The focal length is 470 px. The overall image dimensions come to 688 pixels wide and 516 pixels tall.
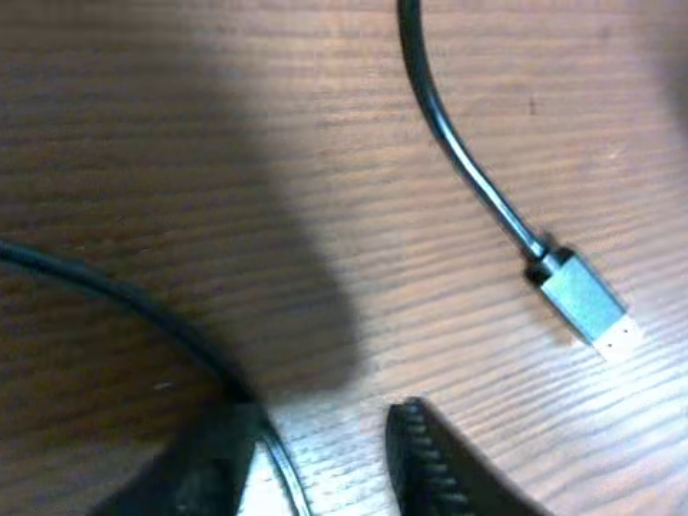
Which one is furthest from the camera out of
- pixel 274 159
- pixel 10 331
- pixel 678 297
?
pixel 678 297

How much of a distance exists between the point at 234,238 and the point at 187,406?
0.035m

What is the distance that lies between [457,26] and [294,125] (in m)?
0.051

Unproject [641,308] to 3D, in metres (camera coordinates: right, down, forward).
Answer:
(0.100, 0.017, 0.162)

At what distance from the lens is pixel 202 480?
2.68 inches

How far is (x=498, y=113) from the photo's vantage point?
0.404ft

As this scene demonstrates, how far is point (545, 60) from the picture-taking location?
0.130 m

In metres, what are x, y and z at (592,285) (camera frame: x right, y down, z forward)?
(0.069, 0.008, 0.133)

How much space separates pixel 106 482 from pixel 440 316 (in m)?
0.082

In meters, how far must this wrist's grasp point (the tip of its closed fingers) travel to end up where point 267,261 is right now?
0.035

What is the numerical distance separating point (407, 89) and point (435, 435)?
7.6 cm

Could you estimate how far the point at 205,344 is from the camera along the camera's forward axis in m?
0.091

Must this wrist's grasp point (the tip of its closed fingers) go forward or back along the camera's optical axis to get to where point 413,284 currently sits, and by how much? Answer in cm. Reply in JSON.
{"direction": "forward", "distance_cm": 2.0}

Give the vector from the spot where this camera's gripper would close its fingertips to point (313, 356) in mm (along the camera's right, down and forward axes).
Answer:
(-1, -12, 8)

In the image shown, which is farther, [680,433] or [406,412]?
[680,433]

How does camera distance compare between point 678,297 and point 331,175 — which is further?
point 678,297

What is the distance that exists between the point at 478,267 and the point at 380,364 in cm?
3.7

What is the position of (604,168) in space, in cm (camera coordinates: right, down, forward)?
(7.9, -2.7, 14.6)

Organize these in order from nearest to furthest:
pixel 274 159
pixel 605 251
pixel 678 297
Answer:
pixel 274 159 < pixel 605 251 < pixel 678 297

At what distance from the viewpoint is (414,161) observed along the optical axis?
11.2cm

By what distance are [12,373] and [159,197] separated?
3.9 centimetres

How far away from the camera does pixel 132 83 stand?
81mm

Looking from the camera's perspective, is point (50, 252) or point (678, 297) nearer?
point (50, 252)

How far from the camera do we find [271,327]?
98mm

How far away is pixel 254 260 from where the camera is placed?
0.095 meters

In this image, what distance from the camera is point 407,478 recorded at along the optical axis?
0.083 m

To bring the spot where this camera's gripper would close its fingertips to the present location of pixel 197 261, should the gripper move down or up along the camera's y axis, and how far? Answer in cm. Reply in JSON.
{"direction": "up", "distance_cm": 3.3}
